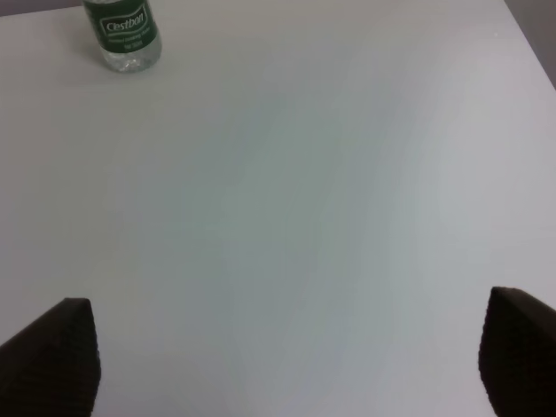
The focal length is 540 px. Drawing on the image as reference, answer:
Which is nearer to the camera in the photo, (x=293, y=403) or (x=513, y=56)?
(x=293, y=403)

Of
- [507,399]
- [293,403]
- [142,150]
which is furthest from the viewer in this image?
[142,150]

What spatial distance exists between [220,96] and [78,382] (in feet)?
1.282

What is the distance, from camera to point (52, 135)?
1.500ft

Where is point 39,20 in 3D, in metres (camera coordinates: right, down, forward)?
(-0.244, -0.192, 0.559)

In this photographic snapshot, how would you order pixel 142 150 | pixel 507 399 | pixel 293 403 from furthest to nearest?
1. pixel 142 150
2. pixel 293 403
3. pixel 507 399

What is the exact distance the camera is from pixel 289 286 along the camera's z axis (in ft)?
1.170

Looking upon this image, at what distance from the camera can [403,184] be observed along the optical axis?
40.2 cm

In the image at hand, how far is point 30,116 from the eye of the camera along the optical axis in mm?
472

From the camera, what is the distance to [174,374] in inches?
12.80

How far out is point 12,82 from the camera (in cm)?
50.2

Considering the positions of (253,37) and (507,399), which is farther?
(253,37)

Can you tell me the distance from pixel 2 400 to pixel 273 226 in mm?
309

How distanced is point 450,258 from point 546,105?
0.187m

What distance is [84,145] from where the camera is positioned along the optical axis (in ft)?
1.468

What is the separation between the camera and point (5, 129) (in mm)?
465

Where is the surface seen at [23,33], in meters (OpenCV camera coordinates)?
(-0.255, -0.176, 0.548)

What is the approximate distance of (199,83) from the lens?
487 millimetres

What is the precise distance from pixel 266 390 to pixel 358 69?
0.972ft

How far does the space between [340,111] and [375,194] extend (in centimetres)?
9.3

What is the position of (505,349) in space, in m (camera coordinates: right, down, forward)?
(0.047, 0.029, 0.111)
